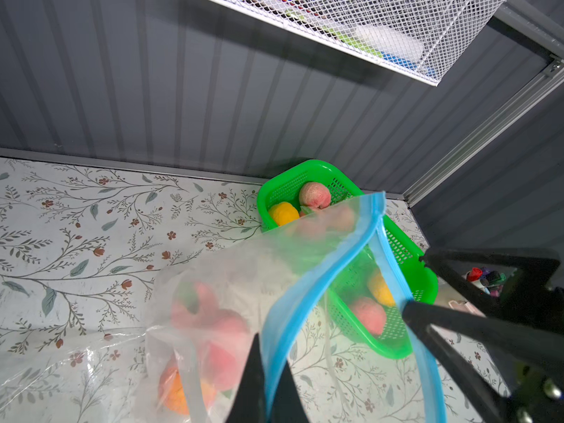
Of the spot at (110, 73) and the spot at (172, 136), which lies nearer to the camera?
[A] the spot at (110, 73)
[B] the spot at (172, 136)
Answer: [A] the spot at (110, 73)
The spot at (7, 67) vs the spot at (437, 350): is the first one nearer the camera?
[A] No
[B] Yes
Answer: [A] No
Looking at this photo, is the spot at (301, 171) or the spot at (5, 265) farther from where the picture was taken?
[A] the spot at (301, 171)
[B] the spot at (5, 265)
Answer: [A] the spot at (301, 171)
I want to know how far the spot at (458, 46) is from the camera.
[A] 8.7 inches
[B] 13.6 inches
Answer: [B] 13.6 inches
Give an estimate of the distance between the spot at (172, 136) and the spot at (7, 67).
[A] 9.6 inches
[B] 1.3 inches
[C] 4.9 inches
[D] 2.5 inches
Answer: [A] 9.6 inches
